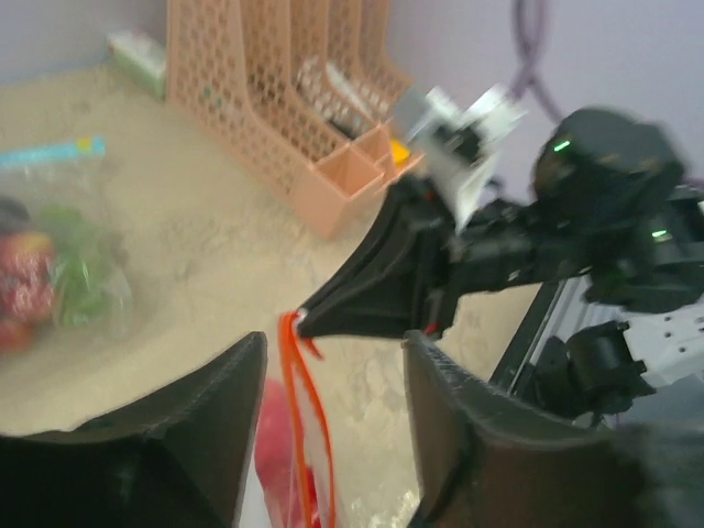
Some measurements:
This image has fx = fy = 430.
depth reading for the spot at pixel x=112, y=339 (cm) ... 41.4
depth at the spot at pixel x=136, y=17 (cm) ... 62.1
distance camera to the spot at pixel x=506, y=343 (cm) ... 60.0
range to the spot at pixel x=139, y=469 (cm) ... 6.0
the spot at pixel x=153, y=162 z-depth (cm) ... 55.0
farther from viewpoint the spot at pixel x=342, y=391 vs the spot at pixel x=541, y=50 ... spot at pixel x=541, y=50
